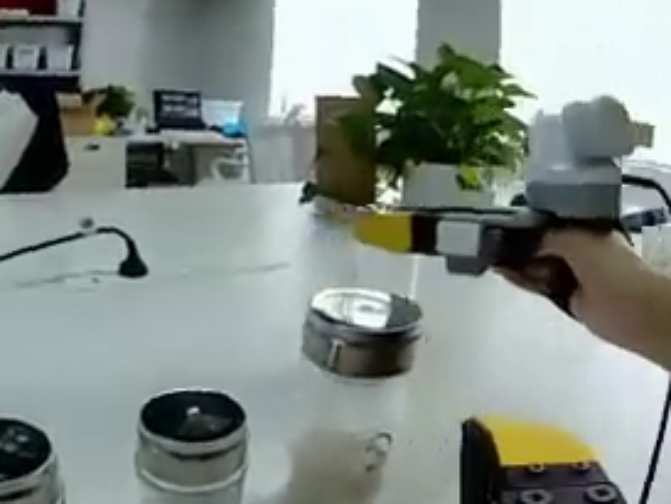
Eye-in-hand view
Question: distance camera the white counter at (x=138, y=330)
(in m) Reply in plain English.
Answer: 0.44 m.

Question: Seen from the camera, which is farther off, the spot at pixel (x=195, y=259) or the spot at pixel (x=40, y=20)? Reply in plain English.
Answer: The spot at pixel (x=40, y=20).

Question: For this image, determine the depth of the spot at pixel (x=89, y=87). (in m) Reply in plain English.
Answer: The spot at pixel (x=89, y=87) sits about 4.36 m away.

